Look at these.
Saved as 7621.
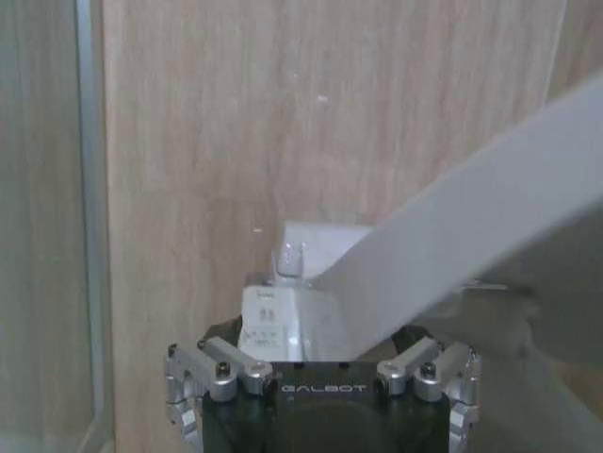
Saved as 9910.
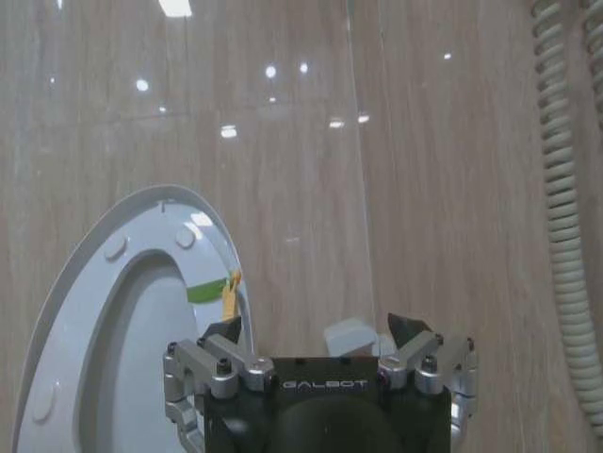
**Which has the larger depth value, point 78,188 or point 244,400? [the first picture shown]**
Point 78,188

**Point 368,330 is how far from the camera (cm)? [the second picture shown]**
72.5 cm

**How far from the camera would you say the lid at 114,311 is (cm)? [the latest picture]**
54.9 cm

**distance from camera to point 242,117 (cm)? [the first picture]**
70.1 cm

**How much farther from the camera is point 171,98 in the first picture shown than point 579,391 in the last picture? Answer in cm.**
41.6 cm

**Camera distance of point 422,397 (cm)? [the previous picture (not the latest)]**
12.6 cm

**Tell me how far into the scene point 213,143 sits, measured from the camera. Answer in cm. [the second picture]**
87.0 cm

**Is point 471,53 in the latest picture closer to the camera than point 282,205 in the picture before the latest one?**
Yes

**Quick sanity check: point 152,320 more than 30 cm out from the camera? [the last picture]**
Yes

